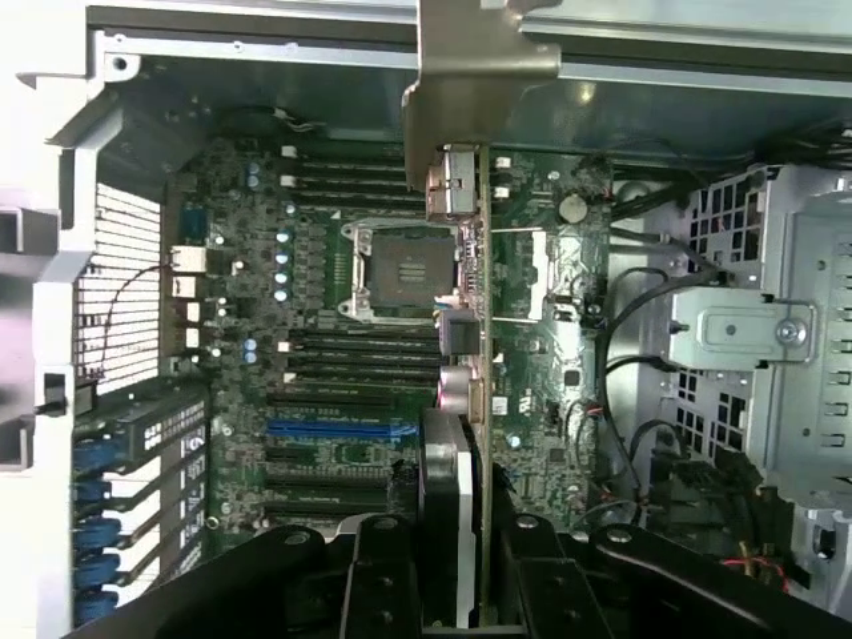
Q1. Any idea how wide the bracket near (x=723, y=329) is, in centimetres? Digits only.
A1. 4.8

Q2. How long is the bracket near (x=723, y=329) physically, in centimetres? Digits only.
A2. 8.5

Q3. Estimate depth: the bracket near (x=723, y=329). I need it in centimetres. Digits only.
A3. 30.4

